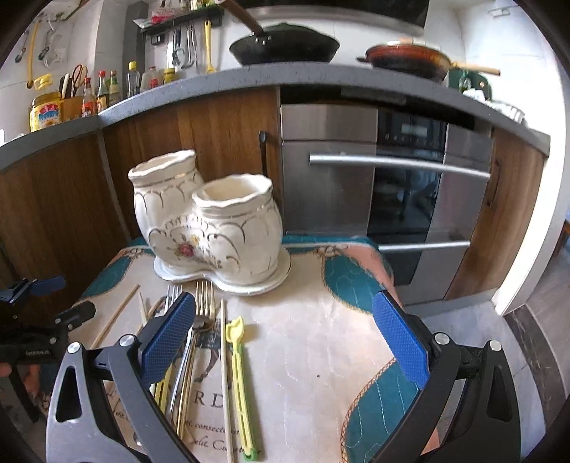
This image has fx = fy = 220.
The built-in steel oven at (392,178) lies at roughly 437 mm from the camera.
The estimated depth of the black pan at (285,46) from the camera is 438 mm.
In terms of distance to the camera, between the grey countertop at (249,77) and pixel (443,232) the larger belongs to pixel (443,232).
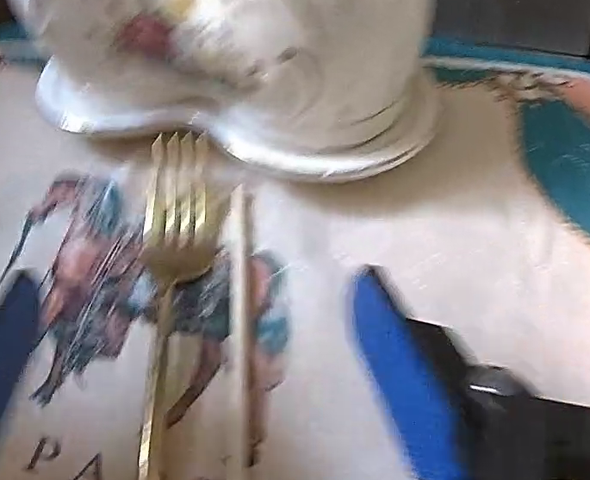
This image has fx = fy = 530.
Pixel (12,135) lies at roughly 232 mm from the camera.
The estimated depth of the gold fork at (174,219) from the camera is 197 mm.
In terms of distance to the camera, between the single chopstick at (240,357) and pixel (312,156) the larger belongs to pixel (312,156).
